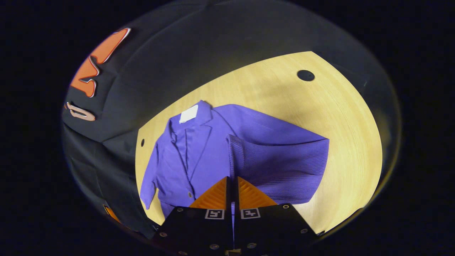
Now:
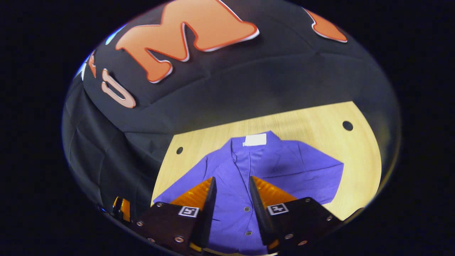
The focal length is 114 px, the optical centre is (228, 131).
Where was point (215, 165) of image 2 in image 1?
[162, 149]
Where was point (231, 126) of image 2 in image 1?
[174, 106]
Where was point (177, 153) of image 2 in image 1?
[142, 145]
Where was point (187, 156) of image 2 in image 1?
[147, 146]
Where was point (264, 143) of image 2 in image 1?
[195, 115]
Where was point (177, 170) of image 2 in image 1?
[144, 162]
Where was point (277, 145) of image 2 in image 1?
[207, 114]
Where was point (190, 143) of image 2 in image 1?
[148, 133]
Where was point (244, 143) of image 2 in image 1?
[180, 121]
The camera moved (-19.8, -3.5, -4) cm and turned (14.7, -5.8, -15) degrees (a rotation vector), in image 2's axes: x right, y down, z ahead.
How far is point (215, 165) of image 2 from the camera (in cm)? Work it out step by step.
In image 1: (162, 149)
Lens distortion: too large to triangulate
Depth by eye ≈ 43.5 cm
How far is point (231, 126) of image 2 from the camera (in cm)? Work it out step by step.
In image 1: (174, 106)
Lens distortion: too large to triangulate
Depth by eye ≈ 56.7 cm
